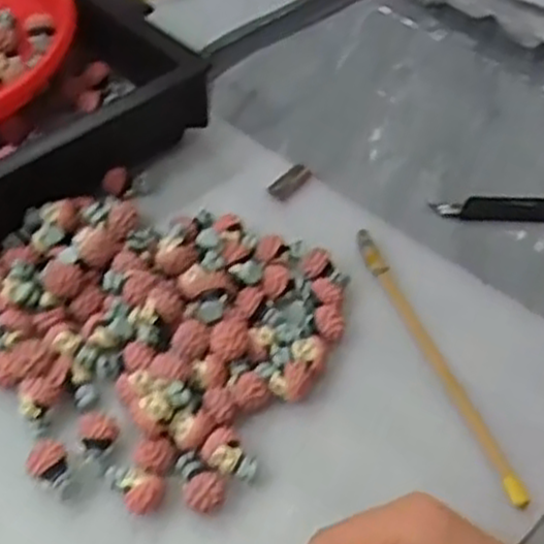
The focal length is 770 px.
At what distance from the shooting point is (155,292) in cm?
41.1

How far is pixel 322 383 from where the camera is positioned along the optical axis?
0.420 m

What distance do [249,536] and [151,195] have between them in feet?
0.788

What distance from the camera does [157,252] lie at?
450mm

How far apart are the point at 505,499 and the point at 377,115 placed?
0.984ft

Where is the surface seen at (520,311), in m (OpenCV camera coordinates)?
(0.144, 0.023, 0.445)

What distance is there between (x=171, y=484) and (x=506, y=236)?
25.8 cm

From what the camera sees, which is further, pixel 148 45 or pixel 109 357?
pixel 148 45

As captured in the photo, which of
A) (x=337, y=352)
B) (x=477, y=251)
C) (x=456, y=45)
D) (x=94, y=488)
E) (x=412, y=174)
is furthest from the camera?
(x=456, y=45)

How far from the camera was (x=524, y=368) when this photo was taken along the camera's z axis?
421 mm

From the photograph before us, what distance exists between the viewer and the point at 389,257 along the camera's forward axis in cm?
46.8

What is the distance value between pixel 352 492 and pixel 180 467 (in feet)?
0.279

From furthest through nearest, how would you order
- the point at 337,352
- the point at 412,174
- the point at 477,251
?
the point at 412,174, the point at 477,251, the point at 337,352

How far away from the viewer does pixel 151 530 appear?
1.191 ft

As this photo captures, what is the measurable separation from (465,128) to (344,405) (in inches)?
9.84

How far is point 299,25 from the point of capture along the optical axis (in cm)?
64.7

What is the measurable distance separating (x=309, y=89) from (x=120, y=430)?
0.315 metres

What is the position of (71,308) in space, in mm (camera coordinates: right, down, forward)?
(-112, 20, 437)

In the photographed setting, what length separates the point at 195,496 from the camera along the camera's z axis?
0.362 m

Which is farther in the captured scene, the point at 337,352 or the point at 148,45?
the point at 148,45

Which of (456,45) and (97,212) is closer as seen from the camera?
(97,212)

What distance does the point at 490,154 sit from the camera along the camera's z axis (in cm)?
53.6

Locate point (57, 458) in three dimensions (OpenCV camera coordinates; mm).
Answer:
(-104, 90, 377)
